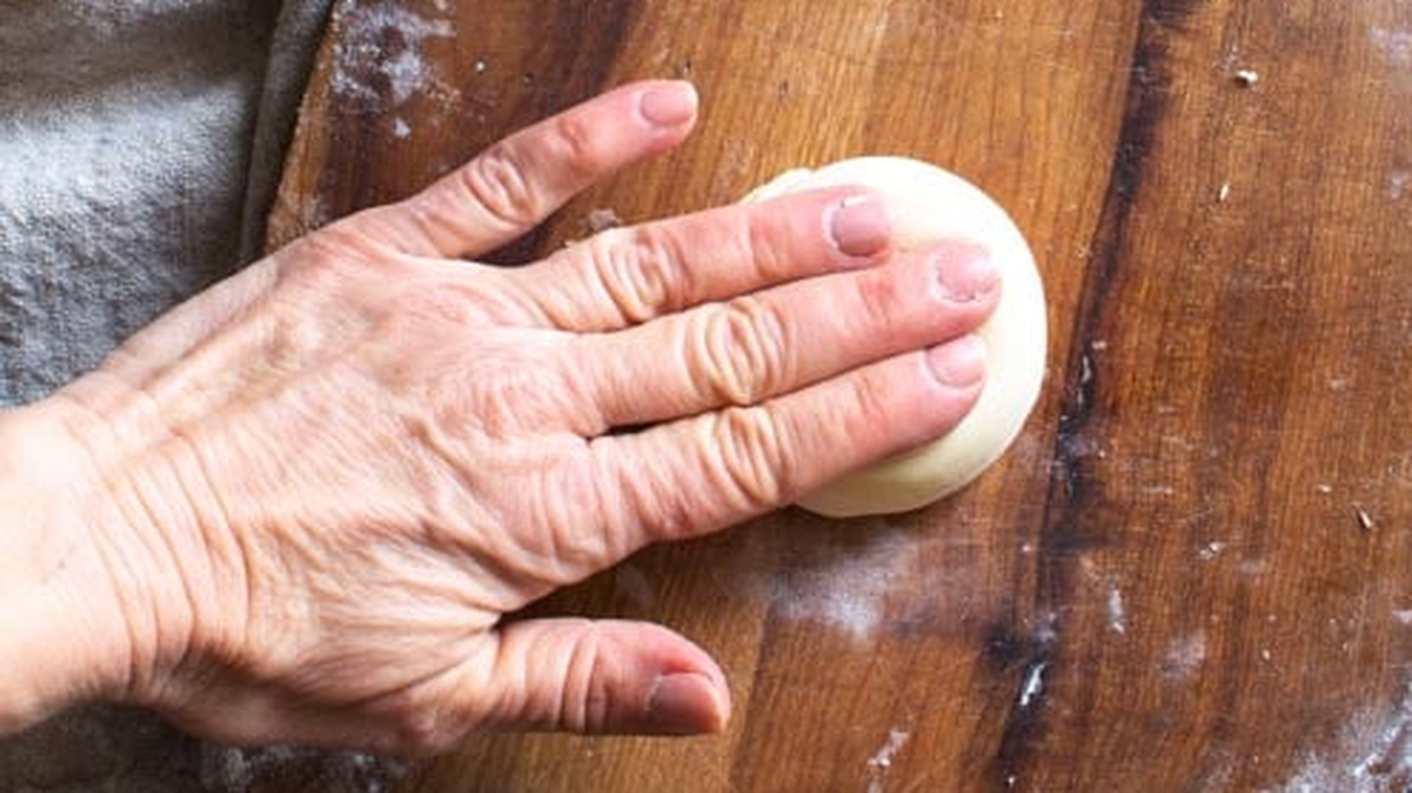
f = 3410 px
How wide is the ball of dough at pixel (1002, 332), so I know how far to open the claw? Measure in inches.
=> 2.7 inches
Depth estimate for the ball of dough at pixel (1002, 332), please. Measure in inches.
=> 28.0 inches
